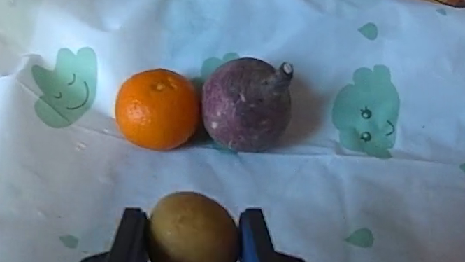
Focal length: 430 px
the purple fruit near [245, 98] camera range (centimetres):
21
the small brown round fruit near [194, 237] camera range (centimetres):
11
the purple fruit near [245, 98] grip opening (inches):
2
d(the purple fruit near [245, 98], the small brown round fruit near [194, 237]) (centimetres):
12
